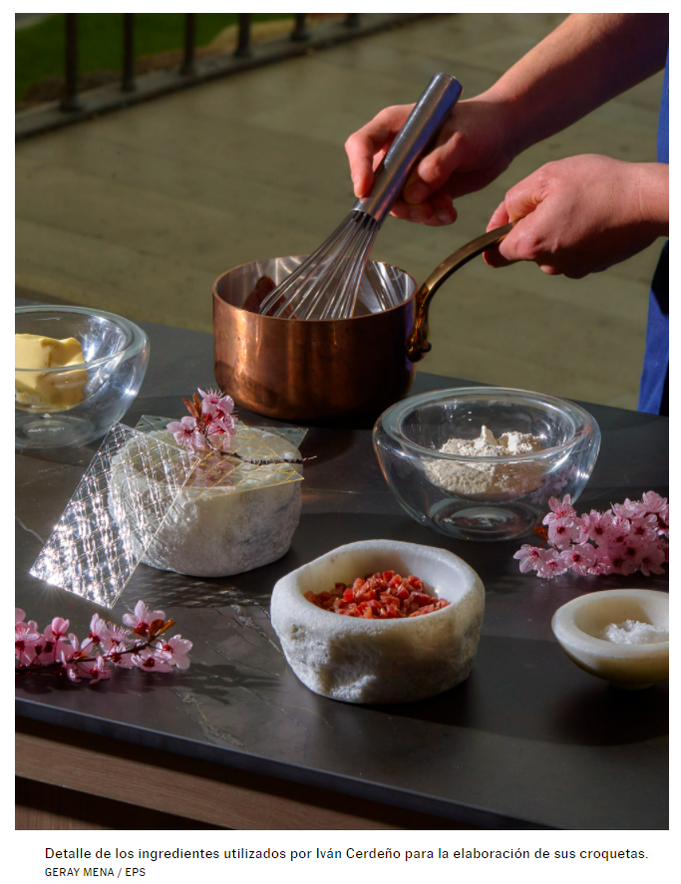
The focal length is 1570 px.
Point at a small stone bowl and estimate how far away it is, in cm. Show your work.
Location: (381, 642)
Opposite edges: (275, 630), (481, 620)
Size in the image = sqrt((481 - 275)^2 + (630 - 620)^2) = 206 px
Real size: about 12.5 cm
Depth = focal length * real size / size in the image = 1570 * 12.5 / 206 = 95.3 cm
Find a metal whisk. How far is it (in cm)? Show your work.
Location: (362, 223)
Opposite edges: (300, 319), (454, 78)
Size in the image = sqrt((454 - 300)^2 + (319 - 78)^2) = 286 px
Real size: about 23.5 cm
Depth = focal length * real size / size in the image = 1570 * 23.5 / 286 = 129.0 cm
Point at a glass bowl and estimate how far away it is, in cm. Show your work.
Location: (484, 478)
Opposite edges: (380, 462), (597, 454)
Size in the image = sqrt((597 - 380)^2 + (462 - 454)^2) = 217 px
Real size: about 15.4 cm
Depth = focal length * real size / size in the image = 1570 * 15.4 / 217 = 111.4 cm
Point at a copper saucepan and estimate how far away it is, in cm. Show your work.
Location: (326, 347)
Opposite edges: (215, 374), (509, 230)
Size in the image = sqrt((509 - 215)^2 + (374 - 230)^2) = 327 px
Real size: about 25.9 cm
Depth = focal length * real size / size in the image = 1570 * 25.9 / 327 = 124.4 cm
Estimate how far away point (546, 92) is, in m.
1.397
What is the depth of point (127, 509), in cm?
106.0
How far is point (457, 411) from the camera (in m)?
1.206
